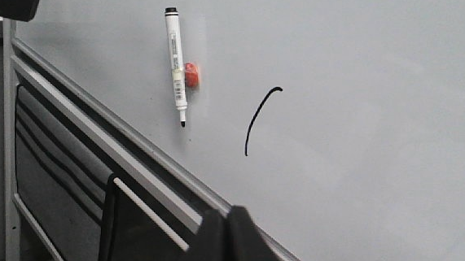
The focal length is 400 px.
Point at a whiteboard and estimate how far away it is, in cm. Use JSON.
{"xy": [361, 174], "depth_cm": 33.7}
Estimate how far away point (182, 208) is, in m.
0.52
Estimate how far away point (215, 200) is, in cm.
47.2
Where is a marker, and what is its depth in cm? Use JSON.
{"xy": [171, 12], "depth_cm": 44.0}
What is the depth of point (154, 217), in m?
0.58
